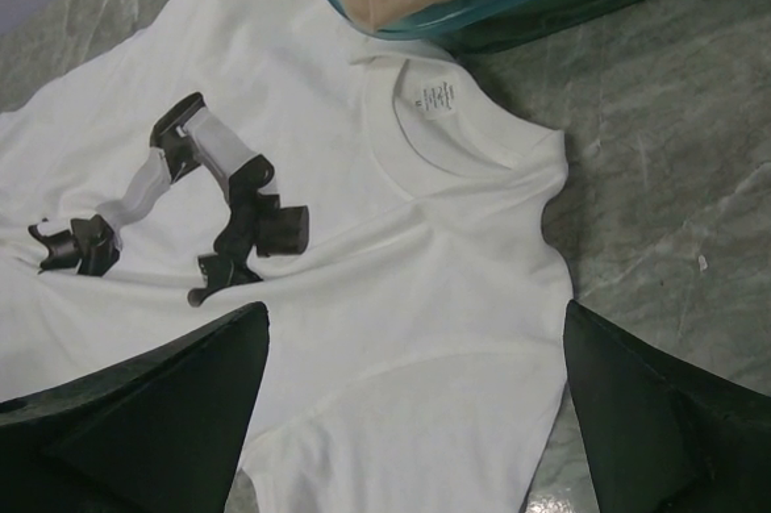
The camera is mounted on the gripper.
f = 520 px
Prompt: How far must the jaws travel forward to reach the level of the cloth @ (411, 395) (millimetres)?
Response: 52mm

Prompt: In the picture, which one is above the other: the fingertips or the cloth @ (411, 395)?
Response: the fingertips

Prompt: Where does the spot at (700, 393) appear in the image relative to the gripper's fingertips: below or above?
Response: below

